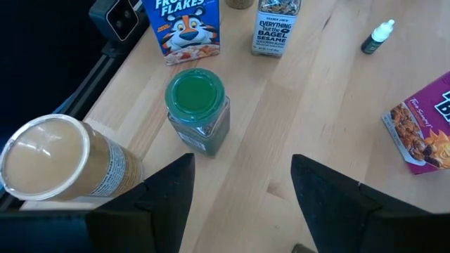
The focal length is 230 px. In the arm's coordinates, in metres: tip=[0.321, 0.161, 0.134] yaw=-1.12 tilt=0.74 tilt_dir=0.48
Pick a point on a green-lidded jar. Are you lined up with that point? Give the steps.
Green-lidded jar: at (197, 100)
Going straight down, the gripper lands at: (237, 193)
Gap right in the picture ≈ -0.030 m
Gap up in the picture ≈ 0.055 m
Picture right, in the arm's axes = (cos(yaw), sin(yaw)) = (cos(-1.12), sin(-1.12)) = (0.436, -0.900)
Picture up, in the arm's axes = (-sin(yaw), cos(yaw)) = (0.900, 0.436)
Move = gap right × picture right + gap up × picture up = -0.030 × (0.436, -0.900) + 0.055 × (0.900, 0.436) = (0.036, 0.051) m
New position = tip + move = (0.321, 0.161) + (0.036, 0.051) = (0.357, 0.212) m
Distance to move = √(0.036² + 0.051²) = 0.062 m
Lined up (within 0.02 m)? 0.062 ≥ 0.02, so no
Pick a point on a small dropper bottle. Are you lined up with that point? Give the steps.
Small dropper bottle: at (378, 36)
Going straight down, the gripper lands at: (237, 193)
Gap right in the picture ≈ 0.177 m
Gap up in the picture ≈ 0.181 m
Picture right, in the arm's axes = (cos(yaw), sin(yaw)) = (cos(-1.12), sin(-1.12)) = (0.436, -0.900)
Picture up, in the arm's axes = (-sin(yaw), cos(yaw)) = (0.900, 0.436)
Move = gap right × picture right + gap up × picture up = 0.177 × (0.436, -0.900) + 0.181 × (0.900, 0.436) = (0.240, -0.080) m
New position = tip + move = (0.321, 0.161) + (0.240, -0.080) = (0.561, 0.081) m
Distance to move = √(0.240² + (-0.080)²) = 0.253 m
Lined up (within 0.02 m)? 0.253 ≥ 0.02, so no
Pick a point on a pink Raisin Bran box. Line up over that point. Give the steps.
Pink Raisin Bran box: at (416, 120)
Going straight down, the gripper lands at: (237, 193)
Gap right in the picture ≈ 0.178 m
Gap up in the picture ≈ 0.064 m
Picture right, in the arm's axes = (cos(yaw), sin(yaw)) = (cos(-1.12), sin(-1.12)) = (0.436, -0.900)
Picture up, in the arm's axes = (-sin(yaw), cos(yaw)) = (0.900, 0.436)
Move = gap right × picture right + gap up × picture up = 0.178 × (0.436, -0.900) + 0.064 × (0.900, 0.436) = (0.135, -0.132) m
New position = tip + move = (0.321, 0.161) + (0.135, -0.132) = (0.456, 0.029) m
Distance to move = √(0.135² + (-0.132)²) = 0.189 m
Lined up before the move (within 0.02 m)? 0.189 ≥ 0.02, so no
